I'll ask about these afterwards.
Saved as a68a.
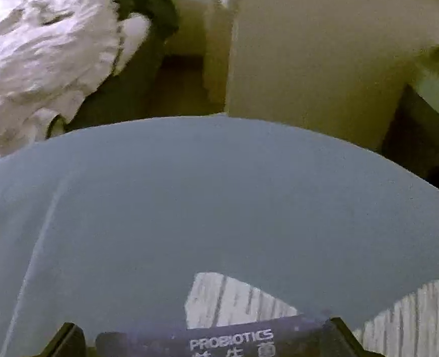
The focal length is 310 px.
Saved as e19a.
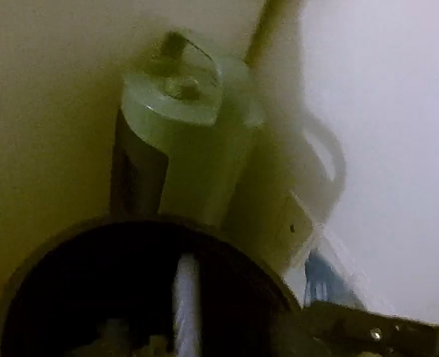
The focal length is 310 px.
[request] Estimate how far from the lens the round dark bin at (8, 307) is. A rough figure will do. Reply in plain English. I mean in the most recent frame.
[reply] Approximately 18 centimetres.
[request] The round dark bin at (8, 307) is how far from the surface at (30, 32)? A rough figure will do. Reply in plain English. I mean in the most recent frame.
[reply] Somewhere around 37 centimetres.
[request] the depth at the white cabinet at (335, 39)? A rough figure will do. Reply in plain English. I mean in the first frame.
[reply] 51 centimetres or so.
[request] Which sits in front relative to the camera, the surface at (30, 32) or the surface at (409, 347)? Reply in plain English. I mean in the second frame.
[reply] It's the surface at (409, 347).
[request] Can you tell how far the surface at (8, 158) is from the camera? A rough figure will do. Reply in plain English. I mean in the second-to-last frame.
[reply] The surface at (8, 158) sits about 18 centimetres away.
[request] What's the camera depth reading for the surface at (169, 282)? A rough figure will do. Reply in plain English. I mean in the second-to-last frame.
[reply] It's about 13 centimetres away.
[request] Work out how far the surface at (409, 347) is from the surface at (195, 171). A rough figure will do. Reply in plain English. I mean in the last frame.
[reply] It comes to 30 centimetres.
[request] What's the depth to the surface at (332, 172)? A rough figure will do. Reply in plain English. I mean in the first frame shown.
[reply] Somewhere near 20 centimetres.
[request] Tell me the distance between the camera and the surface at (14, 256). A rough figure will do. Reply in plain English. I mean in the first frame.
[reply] Depth: 12 centimetres.
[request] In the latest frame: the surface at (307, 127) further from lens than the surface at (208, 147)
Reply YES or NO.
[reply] YES
